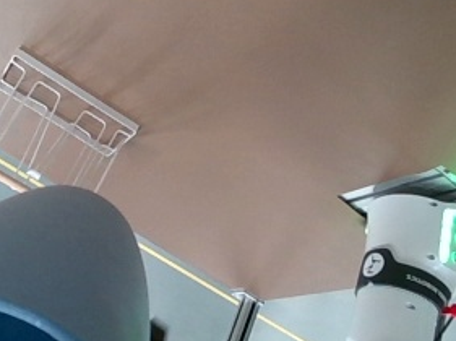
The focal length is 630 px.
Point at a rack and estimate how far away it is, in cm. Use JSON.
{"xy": [64, 119], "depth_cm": 110.3}
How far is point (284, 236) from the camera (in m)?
1.19
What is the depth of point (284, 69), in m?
0.79
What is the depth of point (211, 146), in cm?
101.2
